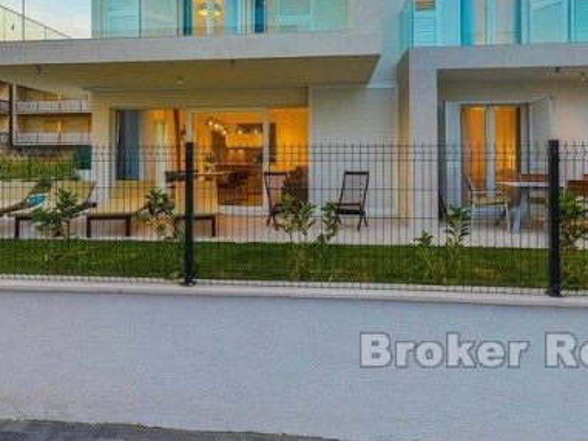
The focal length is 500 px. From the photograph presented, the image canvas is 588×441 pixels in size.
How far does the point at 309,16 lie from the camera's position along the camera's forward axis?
786 cm

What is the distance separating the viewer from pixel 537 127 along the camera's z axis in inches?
392

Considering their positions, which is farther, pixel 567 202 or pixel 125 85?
pixel 125 85

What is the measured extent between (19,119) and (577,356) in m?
47.0

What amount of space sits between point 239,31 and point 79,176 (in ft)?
12.8

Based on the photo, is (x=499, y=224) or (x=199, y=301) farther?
(x=499, y=224)

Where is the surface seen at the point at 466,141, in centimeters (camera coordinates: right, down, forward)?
(367, -173, 1060)

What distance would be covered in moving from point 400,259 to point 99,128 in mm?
8612

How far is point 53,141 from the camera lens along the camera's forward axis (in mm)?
40242

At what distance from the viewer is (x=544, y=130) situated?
9.68 metres

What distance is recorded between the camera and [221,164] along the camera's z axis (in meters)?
9.00

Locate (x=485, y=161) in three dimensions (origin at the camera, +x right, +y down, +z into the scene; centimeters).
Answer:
(379, -122, 994)

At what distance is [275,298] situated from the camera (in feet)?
12.0

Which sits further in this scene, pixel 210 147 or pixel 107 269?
pixel 210 147

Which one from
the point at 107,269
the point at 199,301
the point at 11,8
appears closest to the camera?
the point at 199,301

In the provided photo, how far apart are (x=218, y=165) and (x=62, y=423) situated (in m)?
5.36

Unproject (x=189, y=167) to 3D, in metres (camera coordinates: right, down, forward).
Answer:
(-0.85, -0.44, 4.00)

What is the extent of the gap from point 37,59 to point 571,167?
10.2 meters

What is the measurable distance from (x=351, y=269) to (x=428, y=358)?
147 cm

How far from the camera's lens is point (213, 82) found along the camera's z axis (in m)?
10.4

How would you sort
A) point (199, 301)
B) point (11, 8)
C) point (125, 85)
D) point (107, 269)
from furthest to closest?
point (125, 85) > point (11, 8) > point (107, 269) > point (199, 301)

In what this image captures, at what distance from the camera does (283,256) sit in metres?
5.52

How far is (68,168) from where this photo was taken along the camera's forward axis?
5.52 m
